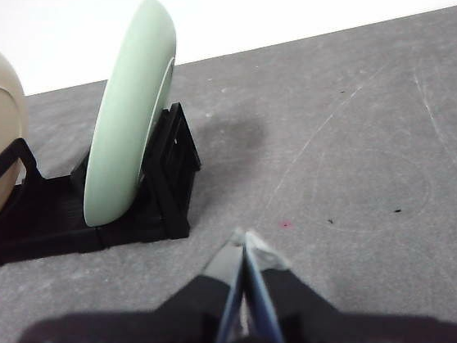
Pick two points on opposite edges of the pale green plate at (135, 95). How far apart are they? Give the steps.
Real size ≈ 17.4 cm
Edge pixels: (92, 225), (165, 9)
Apparent size = sqrt((165 - 92)^2 + (225 - 9)^2) = 228 px
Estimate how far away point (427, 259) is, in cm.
25.1
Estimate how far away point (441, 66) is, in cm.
48.9
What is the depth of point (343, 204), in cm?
31.3
